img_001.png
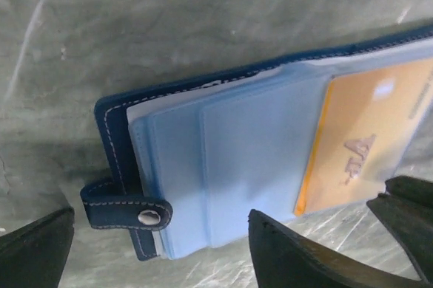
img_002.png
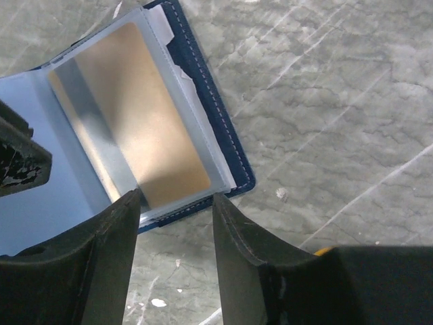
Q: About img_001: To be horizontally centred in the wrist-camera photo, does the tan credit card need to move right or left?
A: left
